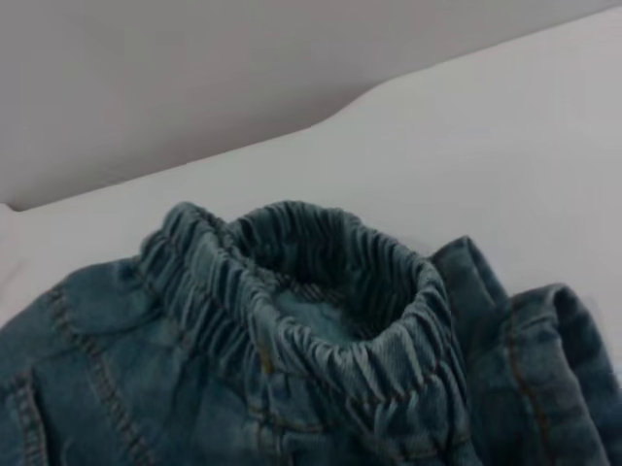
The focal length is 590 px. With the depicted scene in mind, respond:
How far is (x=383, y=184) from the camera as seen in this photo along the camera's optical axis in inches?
12.93

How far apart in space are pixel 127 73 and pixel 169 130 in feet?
0.18

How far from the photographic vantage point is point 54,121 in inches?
18.39

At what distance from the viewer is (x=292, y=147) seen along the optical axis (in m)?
0.40

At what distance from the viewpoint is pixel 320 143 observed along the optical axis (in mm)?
383

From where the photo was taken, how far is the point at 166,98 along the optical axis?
433 millimetres

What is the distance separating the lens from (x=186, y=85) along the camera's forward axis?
16.58 inches

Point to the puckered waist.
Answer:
[321,290]

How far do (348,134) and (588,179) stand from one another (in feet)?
0.50

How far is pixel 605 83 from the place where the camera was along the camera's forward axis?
299 mm

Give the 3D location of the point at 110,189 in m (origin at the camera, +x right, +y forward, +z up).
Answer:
(-0.168, 0.481, 0.036)

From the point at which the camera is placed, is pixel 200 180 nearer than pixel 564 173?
No

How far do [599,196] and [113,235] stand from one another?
1.057 ft

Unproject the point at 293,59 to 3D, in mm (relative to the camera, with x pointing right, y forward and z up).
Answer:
(-16, 390, 116)

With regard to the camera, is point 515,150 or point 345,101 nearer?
point 515,150

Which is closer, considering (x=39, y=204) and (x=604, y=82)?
(x=604, y=82)

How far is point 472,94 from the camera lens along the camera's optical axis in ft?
1.12

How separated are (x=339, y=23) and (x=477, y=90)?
9.4 centimetres
